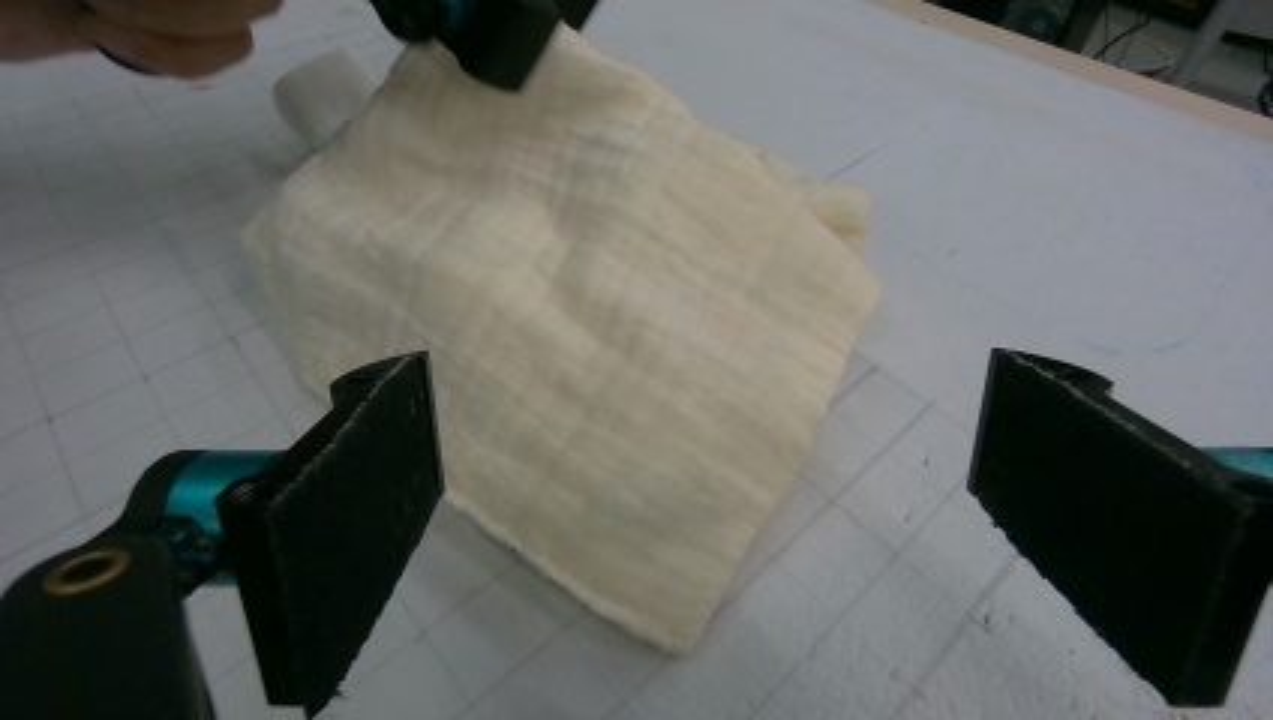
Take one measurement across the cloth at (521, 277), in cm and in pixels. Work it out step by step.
Actual span ≈ 15.4 cm
Endpoints: (319, 156), (806, 447)
Apparent span = √((806 − 319)² + (447 − 156)²) = 567 px
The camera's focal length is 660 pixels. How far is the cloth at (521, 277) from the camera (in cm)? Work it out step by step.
Distance = focal length × actual span ÷ apparent span = 660 × 15.4 ÷ 567 = 17.9 cm
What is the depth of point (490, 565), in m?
0.152
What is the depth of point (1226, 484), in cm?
6.2
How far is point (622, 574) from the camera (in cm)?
14.8
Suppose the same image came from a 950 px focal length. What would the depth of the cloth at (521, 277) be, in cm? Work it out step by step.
Distance = focal length × actual span ÷ apparent span = 950 × 15.4 ÷ 567 = 25.8 cm
